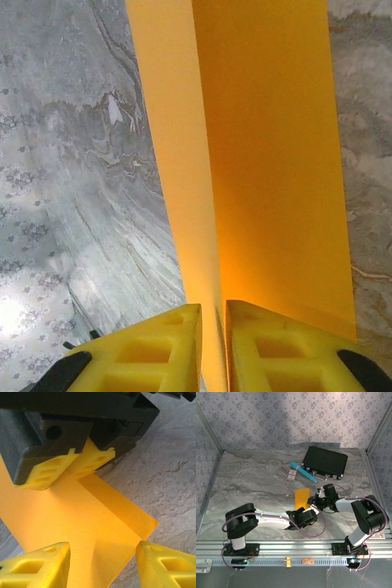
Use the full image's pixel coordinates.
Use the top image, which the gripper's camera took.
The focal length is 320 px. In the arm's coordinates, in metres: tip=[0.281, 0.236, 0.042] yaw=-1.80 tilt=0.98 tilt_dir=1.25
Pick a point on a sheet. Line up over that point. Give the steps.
Sheet: at (259, 163)
Going straight down, the gripper lands at: (255, 297)
Gap right in the picture ≈ -0.002 m
Gap up in the picture ≈ 0.043 m
Picture right, in the arm's axes = (cos(yaw), sin(yaw)) = (cos(-1.80), sin(-1.80)) = (-0.227, -0.974)
Picture up, in the arm's axes = (-sin(yaw), cos(yaw)) = (0.974, -0.227)
Move = gap right · picture right + gap up · picture up = -0.002 · (-0.227, -0.974) + 0.043 · (0.974, -0.227) = (0.042, -0.008) m
New position = tip + move = (0.281, 0.236) + (0.042, -0.008) = (0.323, 0.228) m
Length of the move = √(0.042² + (-0.008)²) = 0.043 m
Already lined up (within 0.02 m)? 0.043 ≥ 0.02, so no
